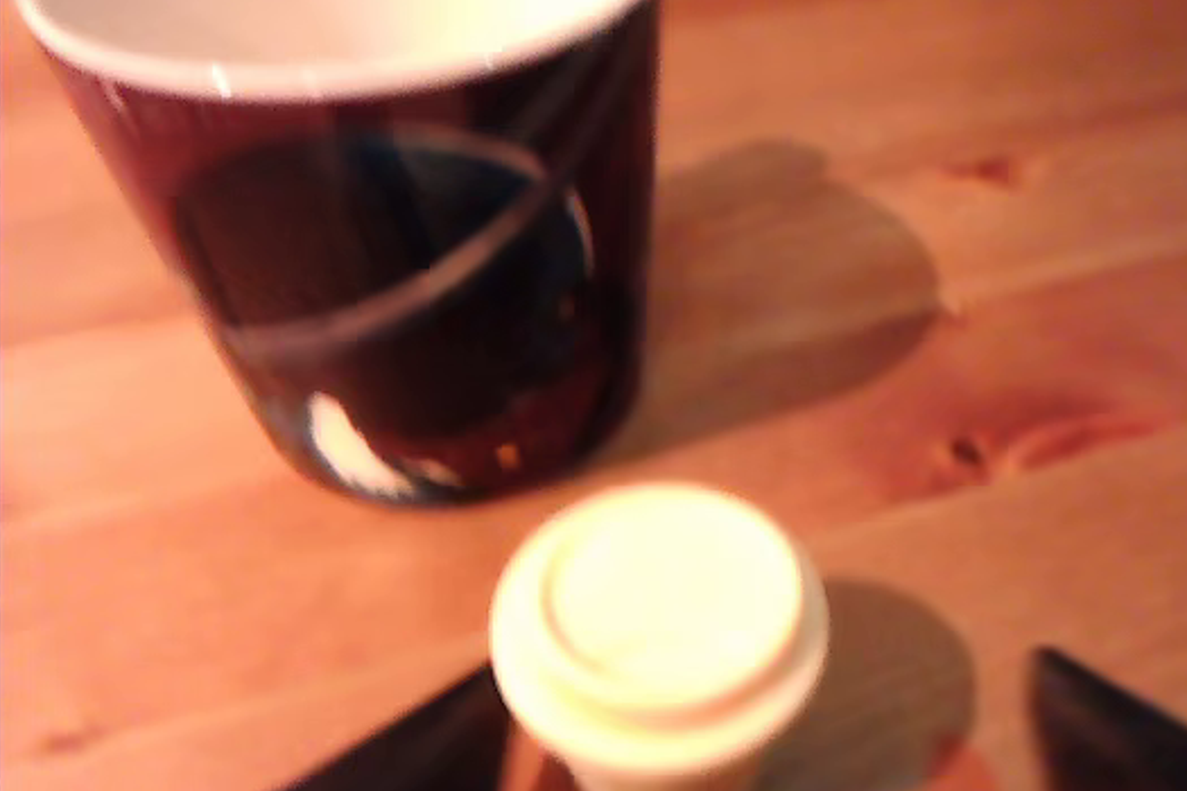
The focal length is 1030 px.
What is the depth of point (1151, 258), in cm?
22.5
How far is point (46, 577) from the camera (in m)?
0.16
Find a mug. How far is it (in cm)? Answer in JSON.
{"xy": [369, 120], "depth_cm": 11.4}
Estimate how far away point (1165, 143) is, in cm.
25.7
